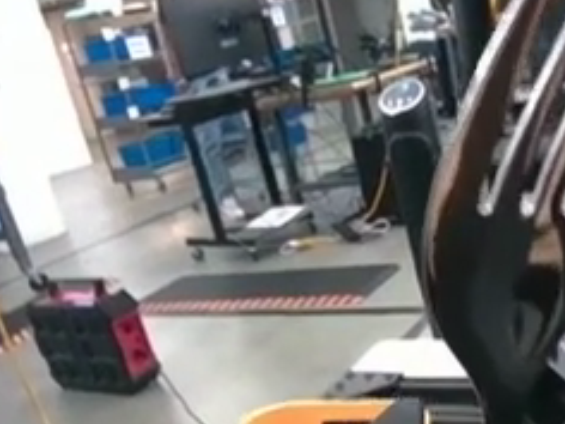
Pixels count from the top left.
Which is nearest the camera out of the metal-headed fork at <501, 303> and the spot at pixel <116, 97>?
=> The metal-headed fork at <501, 303>.
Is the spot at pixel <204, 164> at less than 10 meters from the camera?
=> yes
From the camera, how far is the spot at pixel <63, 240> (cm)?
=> That's 550.9 centimeters.
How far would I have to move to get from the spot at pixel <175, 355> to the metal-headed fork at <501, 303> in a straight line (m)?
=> Around 3.414 meters.
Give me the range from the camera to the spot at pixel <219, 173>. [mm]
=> Estimated at 5049 millimeters.
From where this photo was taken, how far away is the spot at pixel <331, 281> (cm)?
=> 384.7 centimeters from the camera.
